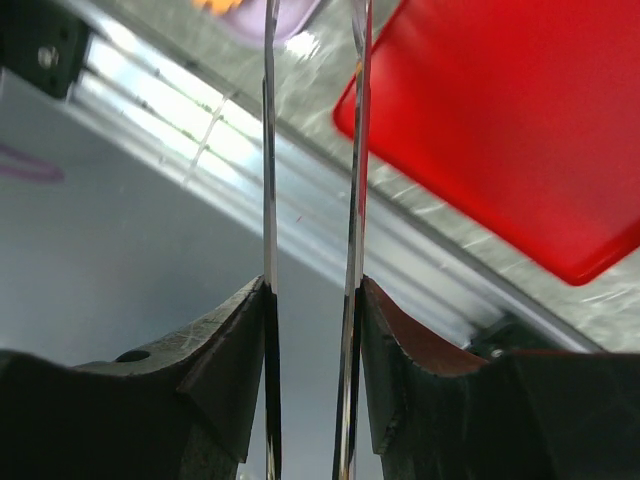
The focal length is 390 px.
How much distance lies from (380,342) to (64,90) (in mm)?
331

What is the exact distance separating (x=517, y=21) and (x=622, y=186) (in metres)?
0.142

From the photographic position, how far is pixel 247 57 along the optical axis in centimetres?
27.3

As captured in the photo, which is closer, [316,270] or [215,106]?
[215,106]

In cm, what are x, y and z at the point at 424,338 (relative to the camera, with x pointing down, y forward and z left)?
(2.2, 8.7, -2.2)

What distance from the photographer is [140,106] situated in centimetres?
30.5

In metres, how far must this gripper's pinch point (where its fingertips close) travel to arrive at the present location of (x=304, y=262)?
0.212

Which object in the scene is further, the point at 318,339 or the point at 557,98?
the point at 318,339

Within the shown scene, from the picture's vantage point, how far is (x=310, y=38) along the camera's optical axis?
26.0cm

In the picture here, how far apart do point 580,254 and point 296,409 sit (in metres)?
0.355

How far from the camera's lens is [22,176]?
0.359m

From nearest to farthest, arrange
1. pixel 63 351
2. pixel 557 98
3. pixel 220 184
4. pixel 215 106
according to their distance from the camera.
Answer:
1. pixel 557 98
2. pixel 215 106
3. pixel 220 184
4. pixel 63 351

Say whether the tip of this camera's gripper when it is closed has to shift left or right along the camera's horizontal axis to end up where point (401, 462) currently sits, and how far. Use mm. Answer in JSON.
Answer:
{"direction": "right", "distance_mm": 19}

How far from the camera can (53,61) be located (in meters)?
0.288

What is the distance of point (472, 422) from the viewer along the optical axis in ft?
0.131

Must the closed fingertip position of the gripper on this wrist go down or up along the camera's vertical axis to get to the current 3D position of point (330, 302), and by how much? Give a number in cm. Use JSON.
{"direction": "down", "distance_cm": 4.4}

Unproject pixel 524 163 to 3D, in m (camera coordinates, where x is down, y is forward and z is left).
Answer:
(-0.054, 0.281, -0.142)

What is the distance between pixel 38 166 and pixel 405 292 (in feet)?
1.153

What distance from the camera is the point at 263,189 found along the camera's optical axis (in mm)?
327

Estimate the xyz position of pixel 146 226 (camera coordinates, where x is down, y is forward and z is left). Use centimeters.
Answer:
(-1.1, 36.6, 16.9)

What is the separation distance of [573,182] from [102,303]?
0.470 meters

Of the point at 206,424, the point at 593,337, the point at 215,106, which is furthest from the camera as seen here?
the point at 593,337

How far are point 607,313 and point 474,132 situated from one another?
0.691 feet

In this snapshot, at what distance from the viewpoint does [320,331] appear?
40.7 cm

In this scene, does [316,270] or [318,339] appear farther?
[318,339]

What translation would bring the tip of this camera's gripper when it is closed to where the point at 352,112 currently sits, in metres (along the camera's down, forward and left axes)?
(-0.108, 0.132, -0.023)

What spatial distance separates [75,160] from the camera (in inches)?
13.34
